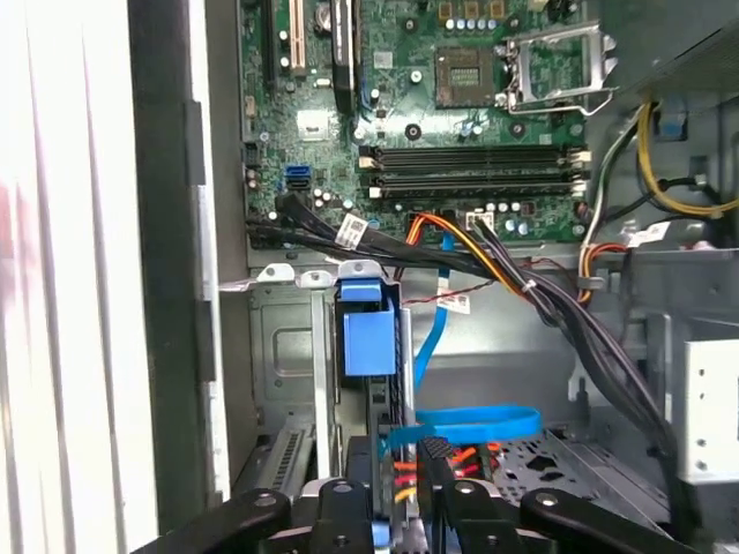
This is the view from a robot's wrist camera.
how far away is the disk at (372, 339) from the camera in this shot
approximately 190 millimeters
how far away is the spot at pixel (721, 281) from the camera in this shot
approximately 212 millimeters
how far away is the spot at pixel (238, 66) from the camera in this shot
approximately 319 millimeters
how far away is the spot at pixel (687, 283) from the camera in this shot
approximately 233 millimeters
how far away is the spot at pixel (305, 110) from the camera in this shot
approximately 323 millimeters
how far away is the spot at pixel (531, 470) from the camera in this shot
approximately 297 millimeters
